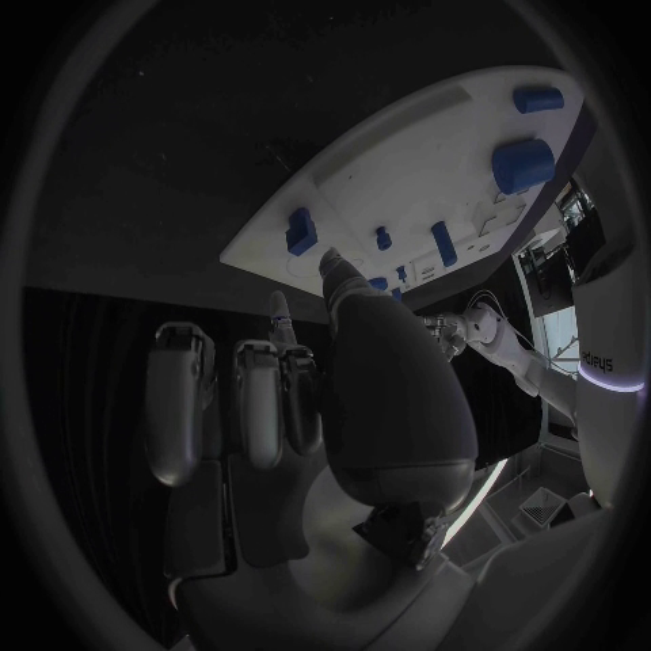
Let me know whether the spot at (303, 210) is farther from the camera than 3 in. Yes
Q: distance between the board at pixel (395, 163) and the spot at (423, 275) in inches? Roughly is fine. Tell me briefly. Approximately 11 in.
The spot at (284, 270) or the board at pixel (395, 163), which one's closer? Answer in a sentence. The board at pixel (395, 163) is the nearer one.
So how far away from us is the spot at (423, 275) in this picture in inches? Roughly is fine. Tell me briefly. Roughly 13 in.
What's the camera's distance to the spot at (384, 193) in inches? Roughly is fine. Tell me briefly. Roughly 5 in from the viewpoint.
